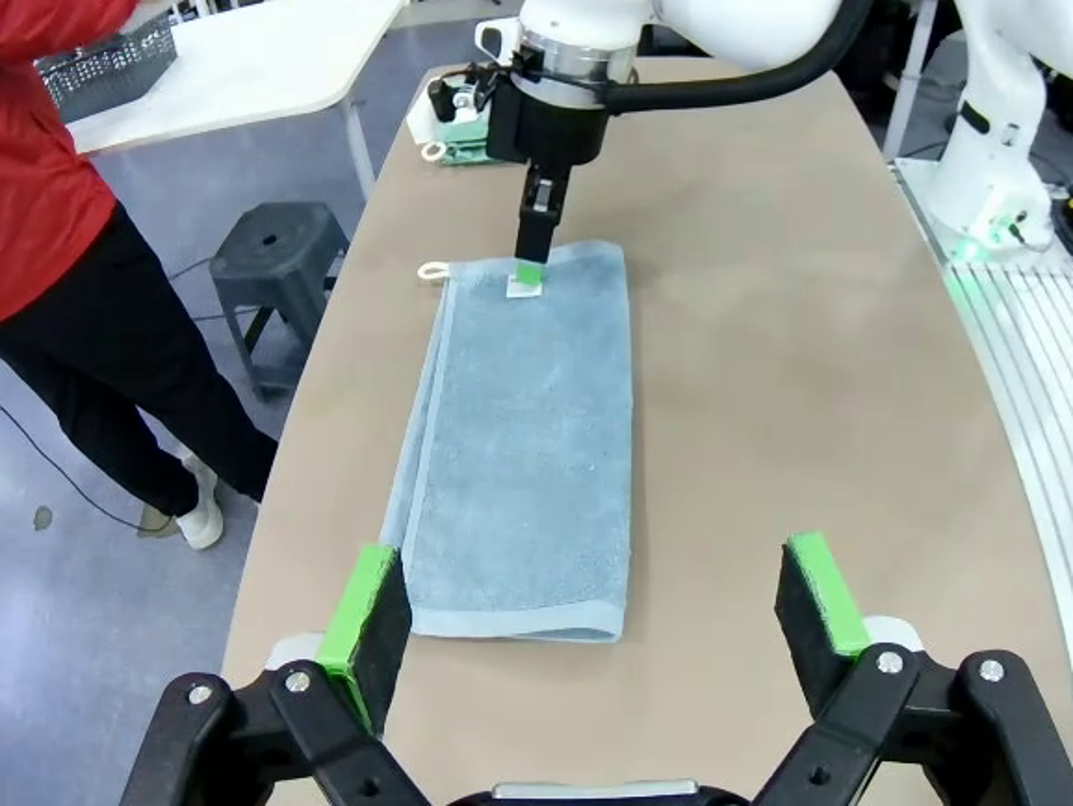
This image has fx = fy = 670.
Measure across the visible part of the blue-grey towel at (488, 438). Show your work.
True span ≈ 17.1 cm
Edge pixels: (408, 436), (630, 442)
Span in the image = √((630 - 408)² + (442 - 436)²) = 222 px
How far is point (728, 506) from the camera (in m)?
0.465
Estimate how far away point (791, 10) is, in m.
0.376
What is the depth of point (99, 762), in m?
1.028
